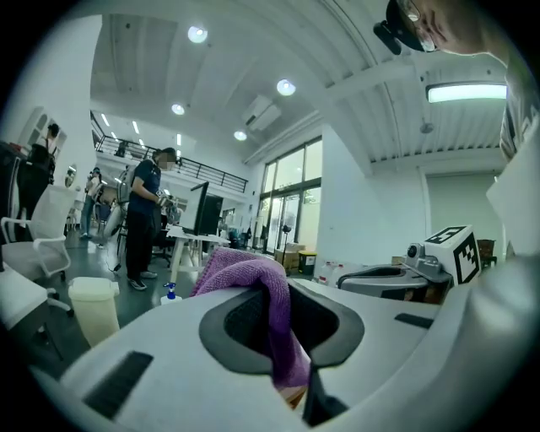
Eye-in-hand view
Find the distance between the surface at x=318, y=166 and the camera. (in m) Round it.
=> roughly 3.9 metres
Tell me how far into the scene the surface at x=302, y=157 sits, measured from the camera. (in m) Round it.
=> roughly 4.5 metres
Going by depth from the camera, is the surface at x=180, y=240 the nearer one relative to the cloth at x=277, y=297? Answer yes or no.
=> no
